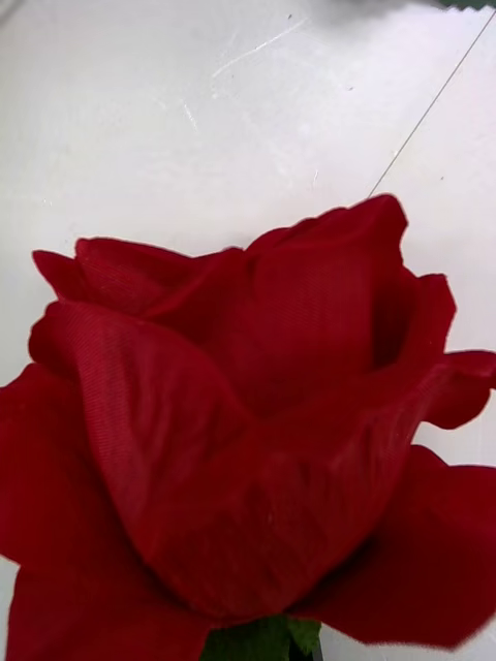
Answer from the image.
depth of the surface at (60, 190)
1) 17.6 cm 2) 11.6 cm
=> 2
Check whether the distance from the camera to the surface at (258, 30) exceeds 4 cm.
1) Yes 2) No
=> 1
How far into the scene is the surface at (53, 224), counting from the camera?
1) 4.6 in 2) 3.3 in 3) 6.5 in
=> 1
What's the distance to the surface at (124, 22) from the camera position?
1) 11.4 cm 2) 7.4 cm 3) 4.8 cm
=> 1
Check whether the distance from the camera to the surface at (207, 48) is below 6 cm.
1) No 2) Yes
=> 1
